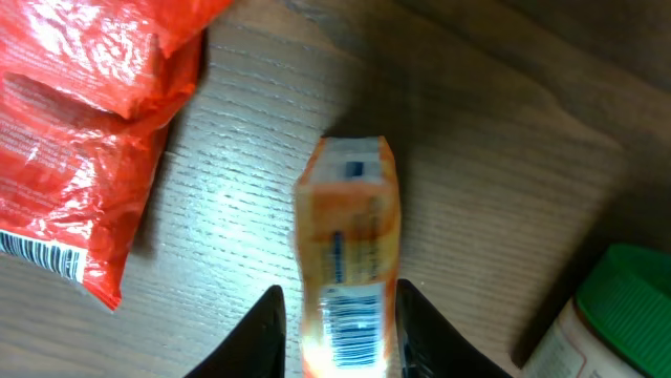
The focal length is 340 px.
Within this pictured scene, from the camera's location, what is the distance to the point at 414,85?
11.9 centimetres

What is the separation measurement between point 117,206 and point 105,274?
2.9cm

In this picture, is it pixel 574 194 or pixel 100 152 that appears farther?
pixel 574 194

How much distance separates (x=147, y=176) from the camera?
0.390 ft

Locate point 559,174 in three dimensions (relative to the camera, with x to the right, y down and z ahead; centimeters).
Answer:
(8.8, -0.5, 13.0)

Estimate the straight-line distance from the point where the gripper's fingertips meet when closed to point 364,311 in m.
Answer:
0.014

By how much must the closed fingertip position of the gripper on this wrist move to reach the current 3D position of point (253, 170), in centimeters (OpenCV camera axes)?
(-3.0, -4.1, 3.7)

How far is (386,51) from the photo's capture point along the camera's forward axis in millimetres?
116

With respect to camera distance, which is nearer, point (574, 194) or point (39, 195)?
point (39, 195)

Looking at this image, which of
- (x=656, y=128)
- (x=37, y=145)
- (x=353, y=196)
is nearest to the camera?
(x=353, y=196)

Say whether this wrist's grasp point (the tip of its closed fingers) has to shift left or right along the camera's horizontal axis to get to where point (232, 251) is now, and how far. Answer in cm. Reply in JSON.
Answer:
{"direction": "left", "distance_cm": 4.3}

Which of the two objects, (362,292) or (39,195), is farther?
(39,195)

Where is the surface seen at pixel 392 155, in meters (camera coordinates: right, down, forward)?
(0.021, -0.011, 0.118)

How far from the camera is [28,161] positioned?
10.3 cm

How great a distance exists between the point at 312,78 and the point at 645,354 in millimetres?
135

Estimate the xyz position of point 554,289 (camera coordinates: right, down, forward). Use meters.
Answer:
(0.099, 0.045, 0.150)

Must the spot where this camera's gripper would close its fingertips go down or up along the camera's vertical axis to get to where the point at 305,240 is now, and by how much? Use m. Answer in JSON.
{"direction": "up", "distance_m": 0.022}

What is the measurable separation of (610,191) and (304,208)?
12.8cm

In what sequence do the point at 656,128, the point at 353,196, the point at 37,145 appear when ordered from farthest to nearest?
the point at 656,128
the point at 37,145
the point at 353,196

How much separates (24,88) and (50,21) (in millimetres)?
23

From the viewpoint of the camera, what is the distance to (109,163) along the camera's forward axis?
107 millimetres

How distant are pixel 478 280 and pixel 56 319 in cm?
19.7

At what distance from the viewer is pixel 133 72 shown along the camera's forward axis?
3.80 inches

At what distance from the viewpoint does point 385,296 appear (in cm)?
8.5

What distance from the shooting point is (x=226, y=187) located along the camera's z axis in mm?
134

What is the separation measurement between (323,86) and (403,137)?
0.113ft

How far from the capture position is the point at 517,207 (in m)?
0.136
